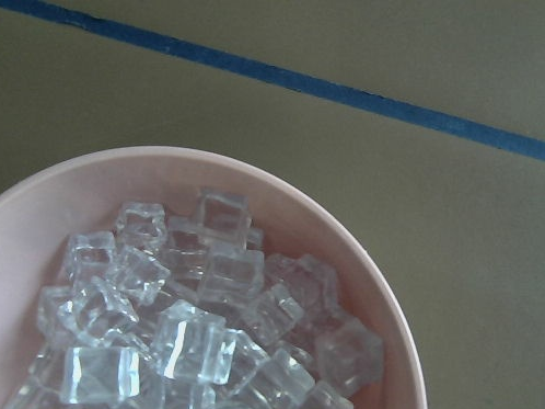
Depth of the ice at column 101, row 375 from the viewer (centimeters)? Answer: 21.2
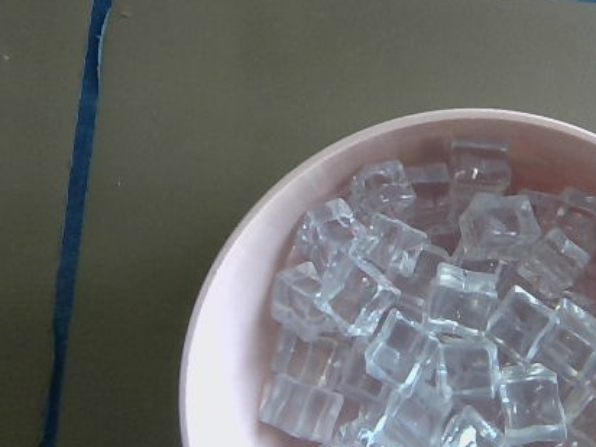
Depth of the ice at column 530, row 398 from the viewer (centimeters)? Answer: 26.3
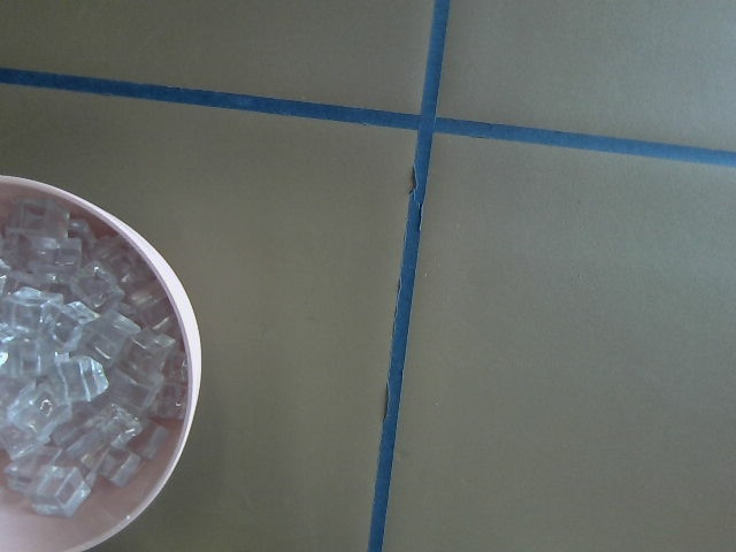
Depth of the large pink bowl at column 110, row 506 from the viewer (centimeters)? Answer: 30.1
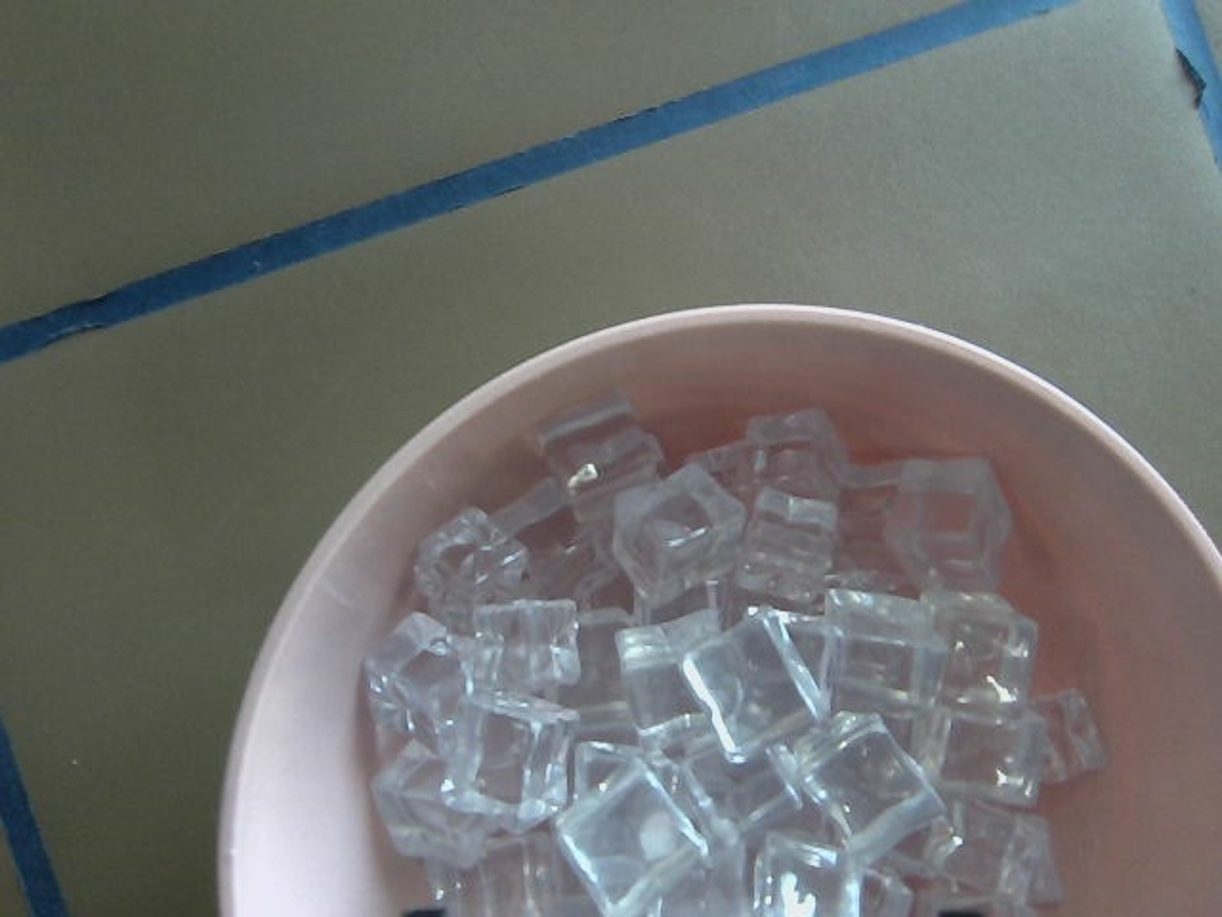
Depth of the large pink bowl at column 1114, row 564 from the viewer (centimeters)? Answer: 18.9
